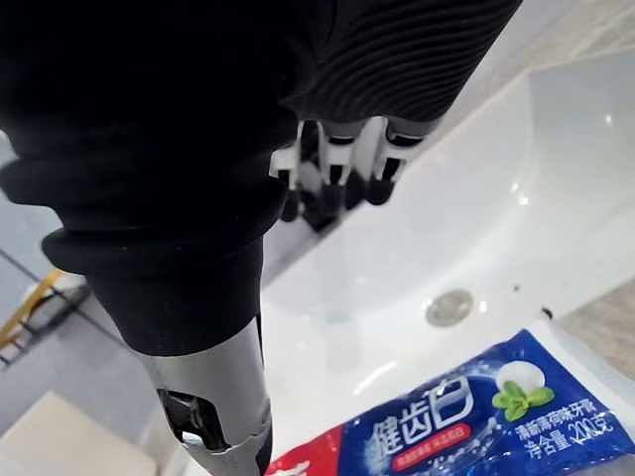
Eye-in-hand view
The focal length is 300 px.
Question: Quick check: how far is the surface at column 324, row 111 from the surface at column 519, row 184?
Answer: 37.7 cm.

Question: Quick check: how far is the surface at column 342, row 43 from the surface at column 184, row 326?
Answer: 6.8 cm.

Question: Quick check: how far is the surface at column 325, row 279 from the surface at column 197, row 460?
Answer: 36.8 cm.

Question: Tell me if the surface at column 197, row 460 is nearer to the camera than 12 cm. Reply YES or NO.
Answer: YES.

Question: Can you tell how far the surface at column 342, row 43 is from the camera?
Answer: 6.1 cm.

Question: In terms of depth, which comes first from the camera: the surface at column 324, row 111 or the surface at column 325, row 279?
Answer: The surface at column 324, row 111.

